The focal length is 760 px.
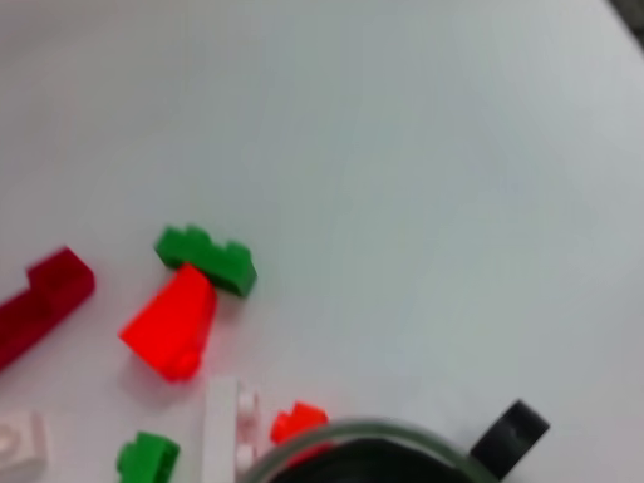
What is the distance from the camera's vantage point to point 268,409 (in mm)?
232

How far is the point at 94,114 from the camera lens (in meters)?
0.29

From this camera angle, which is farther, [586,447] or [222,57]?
[222,57]

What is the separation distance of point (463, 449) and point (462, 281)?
5.2 centimetres

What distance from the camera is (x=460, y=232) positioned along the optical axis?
0.25 meters

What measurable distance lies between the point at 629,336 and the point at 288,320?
0.10 m

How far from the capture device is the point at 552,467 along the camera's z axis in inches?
8.57

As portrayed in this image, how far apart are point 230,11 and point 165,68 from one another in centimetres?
3.5

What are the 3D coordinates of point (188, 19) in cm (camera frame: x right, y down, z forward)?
(-5.3, -8.9, 30.5)

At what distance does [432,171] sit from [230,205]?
71mm

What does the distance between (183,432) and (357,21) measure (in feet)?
0.54

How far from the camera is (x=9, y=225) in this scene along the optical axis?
0.888 feet

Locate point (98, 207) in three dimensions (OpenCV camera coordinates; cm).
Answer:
(-7.9, -1.2, 27.0)

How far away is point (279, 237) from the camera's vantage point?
25.8 cm

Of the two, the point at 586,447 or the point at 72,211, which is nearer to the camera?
the point at 586,447

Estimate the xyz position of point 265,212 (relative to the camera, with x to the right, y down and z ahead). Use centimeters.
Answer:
(-1.9, -1.0, 26.2)

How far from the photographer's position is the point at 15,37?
311 millimetres

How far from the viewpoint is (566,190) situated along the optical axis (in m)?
0.25

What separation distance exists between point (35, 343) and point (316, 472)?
11.3 centimetres

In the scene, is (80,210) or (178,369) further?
(80,210)

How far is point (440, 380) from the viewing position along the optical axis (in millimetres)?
231
